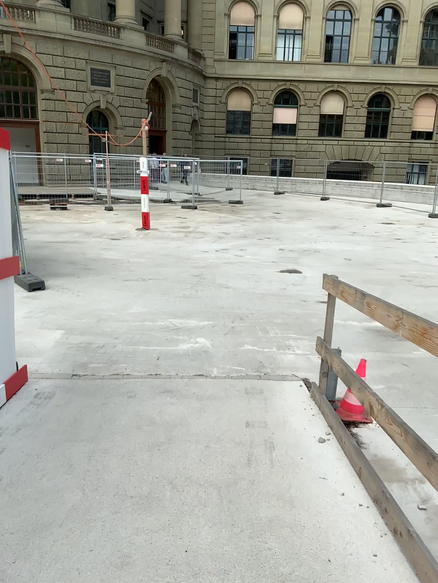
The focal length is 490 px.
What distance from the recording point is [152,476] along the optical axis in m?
2.79

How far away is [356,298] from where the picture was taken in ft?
9.81

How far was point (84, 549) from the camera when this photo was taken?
7.18 feet

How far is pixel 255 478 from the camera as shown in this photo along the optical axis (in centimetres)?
280

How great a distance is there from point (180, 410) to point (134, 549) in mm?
1543

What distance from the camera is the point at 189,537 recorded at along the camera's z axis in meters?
2.28

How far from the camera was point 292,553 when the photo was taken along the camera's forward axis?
7.21ft

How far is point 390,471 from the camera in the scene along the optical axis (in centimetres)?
333

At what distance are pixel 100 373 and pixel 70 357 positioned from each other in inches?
21.7

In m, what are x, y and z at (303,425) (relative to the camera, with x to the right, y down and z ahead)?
(0.60, 0.98, 3.49)

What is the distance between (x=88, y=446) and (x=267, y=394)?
155 centimetres

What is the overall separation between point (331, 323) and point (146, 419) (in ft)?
5.11

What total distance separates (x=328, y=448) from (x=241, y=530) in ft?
3.37

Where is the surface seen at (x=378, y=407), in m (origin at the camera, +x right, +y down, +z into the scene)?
(0.83, 0.62, 2.54)

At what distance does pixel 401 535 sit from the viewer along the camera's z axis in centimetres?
218

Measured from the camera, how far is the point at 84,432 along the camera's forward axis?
3.31 meters

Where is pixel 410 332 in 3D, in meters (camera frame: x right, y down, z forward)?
(0.92, 0.21, 2.35)
